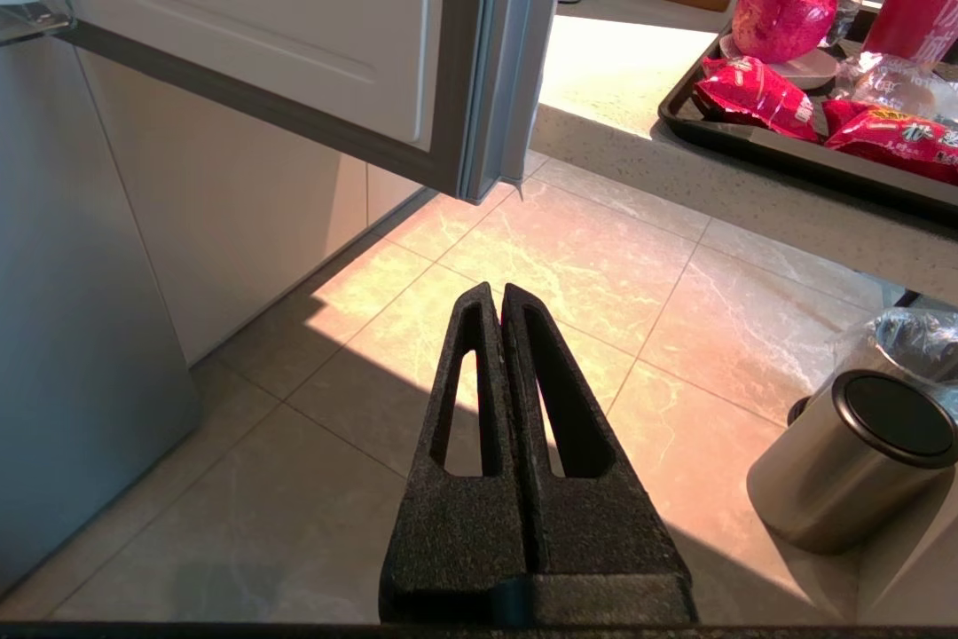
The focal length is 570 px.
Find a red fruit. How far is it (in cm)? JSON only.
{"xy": [781, 27], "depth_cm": 49.7}
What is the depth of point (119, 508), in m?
1.03
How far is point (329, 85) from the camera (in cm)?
41.1
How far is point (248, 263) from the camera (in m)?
1.16
